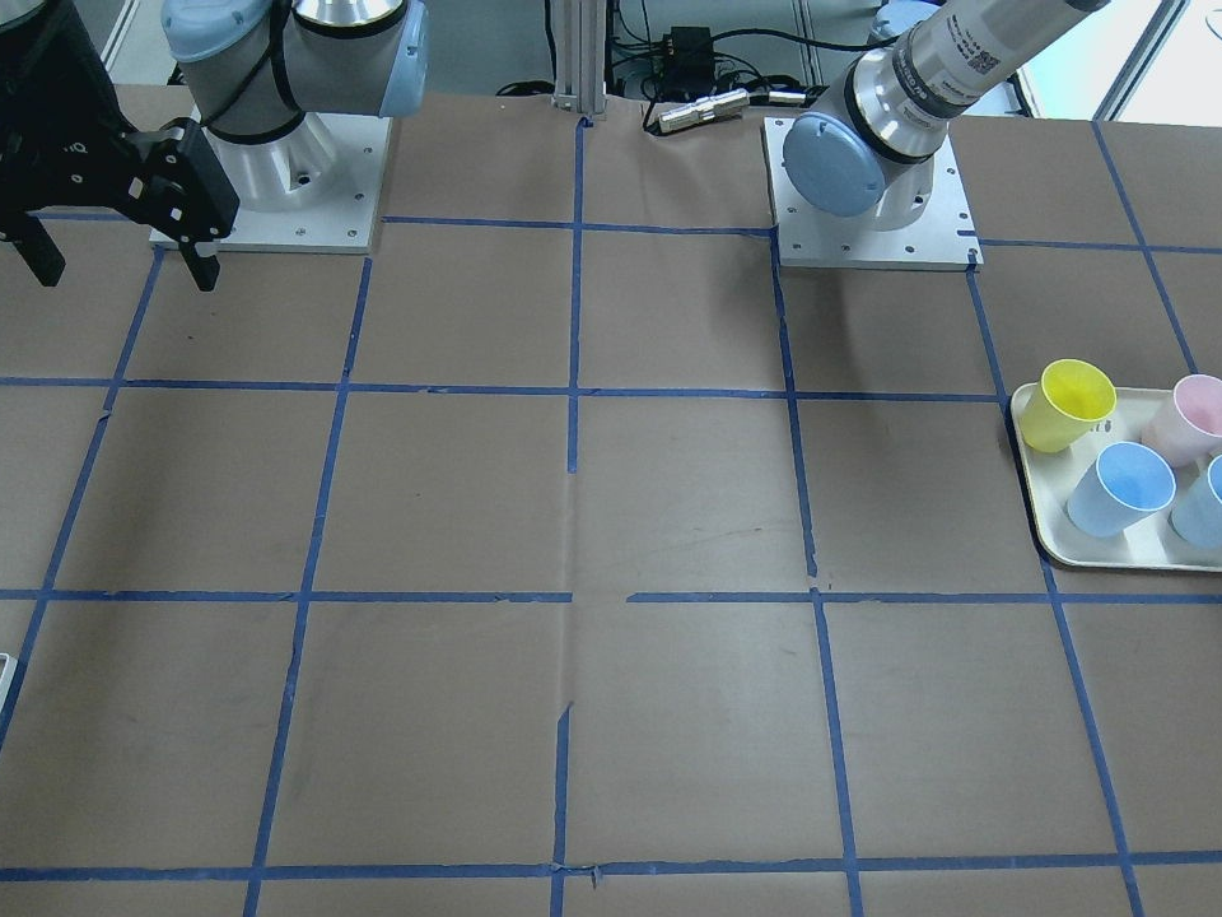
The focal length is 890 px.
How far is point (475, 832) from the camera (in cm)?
74.3
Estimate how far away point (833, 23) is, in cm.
234.7
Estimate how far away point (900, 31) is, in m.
0.917
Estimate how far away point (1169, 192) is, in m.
1.166
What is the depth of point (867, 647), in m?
0.839
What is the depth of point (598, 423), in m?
0.948
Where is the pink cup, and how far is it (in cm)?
(1203, 412), 93.8 cm
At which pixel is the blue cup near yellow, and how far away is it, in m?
(1130, 482), 0.894 m
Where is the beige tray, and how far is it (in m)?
(1104, 498), 0.857 m
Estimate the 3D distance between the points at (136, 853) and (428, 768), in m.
0.237
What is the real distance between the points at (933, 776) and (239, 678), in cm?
62.6
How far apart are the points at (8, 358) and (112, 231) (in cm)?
19.5
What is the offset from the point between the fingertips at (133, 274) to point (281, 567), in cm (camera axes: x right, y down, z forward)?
-4.2, 21.3, 32.4
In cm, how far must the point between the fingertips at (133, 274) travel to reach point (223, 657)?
40.4
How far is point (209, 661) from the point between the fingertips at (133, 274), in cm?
40.7
